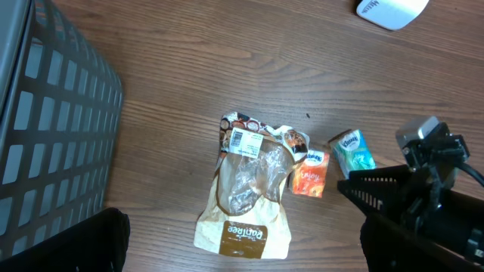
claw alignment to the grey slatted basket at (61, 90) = Left 15 centimetres, up 2 centimetres.
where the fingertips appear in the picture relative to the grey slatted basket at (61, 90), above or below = Below.
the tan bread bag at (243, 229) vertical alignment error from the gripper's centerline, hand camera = Down 22 centimetres.
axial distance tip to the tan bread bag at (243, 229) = 20 centimetres.
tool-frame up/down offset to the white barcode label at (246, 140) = Down 10 centimetres.
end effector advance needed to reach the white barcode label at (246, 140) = 27 centimetres.
